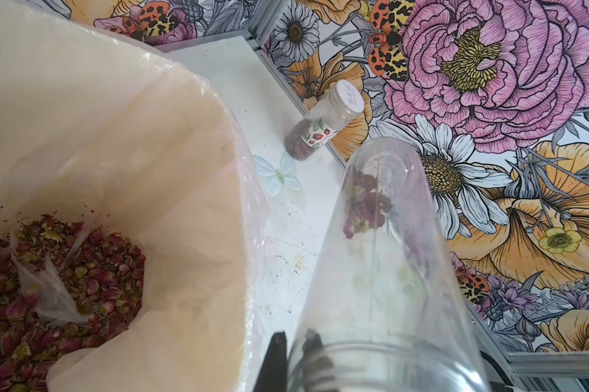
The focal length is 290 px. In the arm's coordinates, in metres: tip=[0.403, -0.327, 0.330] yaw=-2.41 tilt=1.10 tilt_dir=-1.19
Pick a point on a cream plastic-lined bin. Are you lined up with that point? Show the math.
Cream plastic-lined bin: pixel (205, 167)
Where the gripper would land if lowered straight down: (227, 354)
Error right in the picture ~ -0.019 m
Error up in the picture ~ 0.104 m
Picture right, in the arm's axes = (cos(yaw), sin(yaw)) = (cos(-2.41), sin(-2.41)) = (-0.744, -0.668)
Picture up, in the arm's axes = (-sin(yaw), cos(yaw)) = (0.668, -0.744)
Move = error right * picture right + error up * picture up = -0.019 * (-0.744, -0.668) + 0.104 * (0.668, -0.744) = (0.084, -0.065) m
Target = tip + move = (0.403, -0.327) + (0.084, -0.065) = (0.487, -0.392) m
Distance to move = sqrt(0.084**2 + (-0.065)**2) = 0.106 m
Lined up (within 0.02 m)? 0.106 >= 0.02, so no
